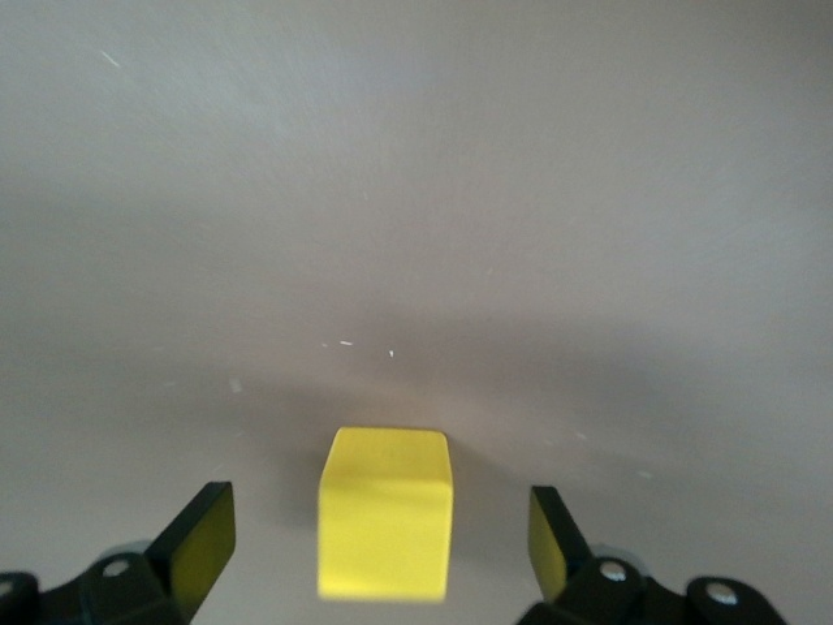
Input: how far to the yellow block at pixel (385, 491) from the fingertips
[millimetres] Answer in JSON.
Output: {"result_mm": 17}
